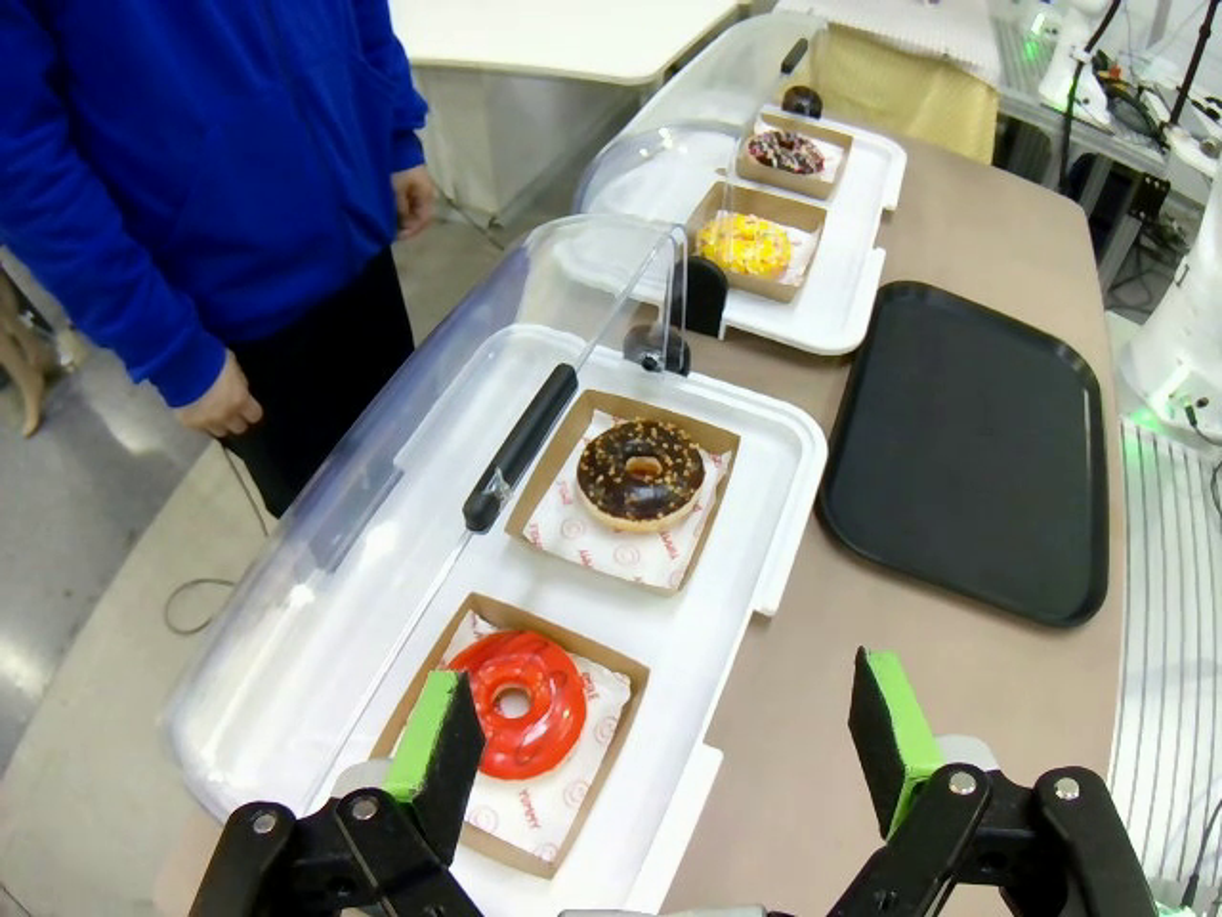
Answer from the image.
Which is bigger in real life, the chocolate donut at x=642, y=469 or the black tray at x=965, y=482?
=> the black tray
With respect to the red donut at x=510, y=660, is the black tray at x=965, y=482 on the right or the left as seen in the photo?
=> right
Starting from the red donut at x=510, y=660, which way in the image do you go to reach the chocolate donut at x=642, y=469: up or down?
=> up
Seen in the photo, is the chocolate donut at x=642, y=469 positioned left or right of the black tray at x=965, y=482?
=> left
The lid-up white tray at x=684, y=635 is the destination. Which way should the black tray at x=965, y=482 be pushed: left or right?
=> left
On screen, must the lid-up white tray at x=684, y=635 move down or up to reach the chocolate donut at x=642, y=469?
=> up
